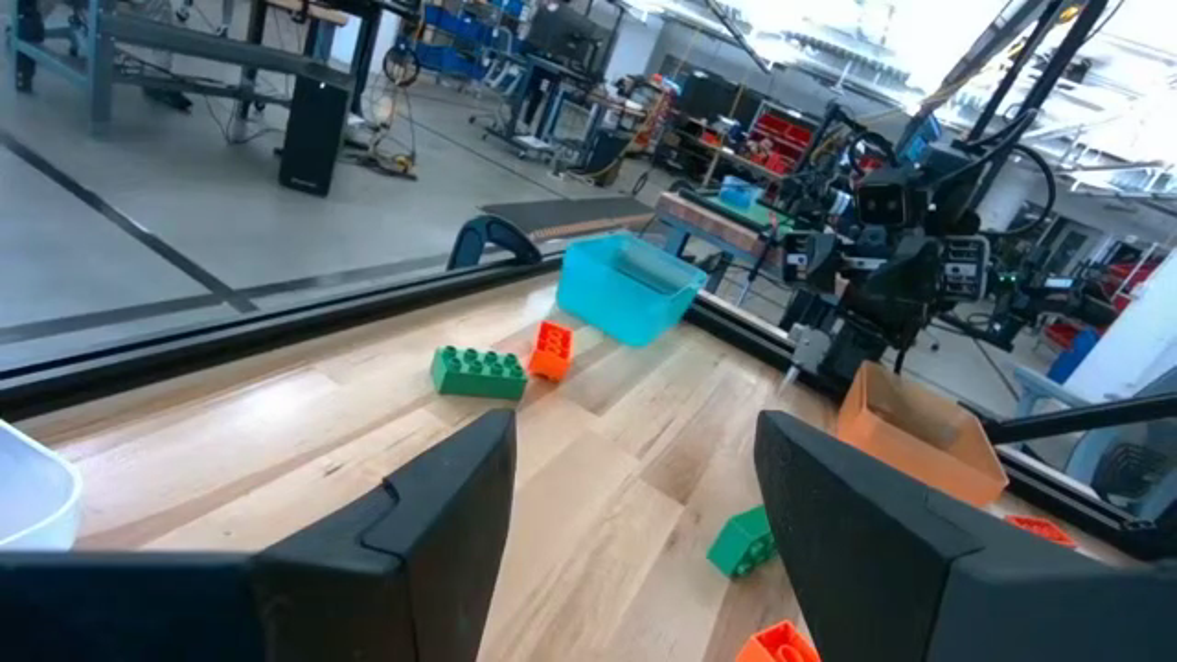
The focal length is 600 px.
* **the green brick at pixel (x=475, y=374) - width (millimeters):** 36
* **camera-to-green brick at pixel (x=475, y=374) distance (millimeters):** 428
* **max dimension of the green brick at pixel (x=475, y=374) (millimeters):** 67
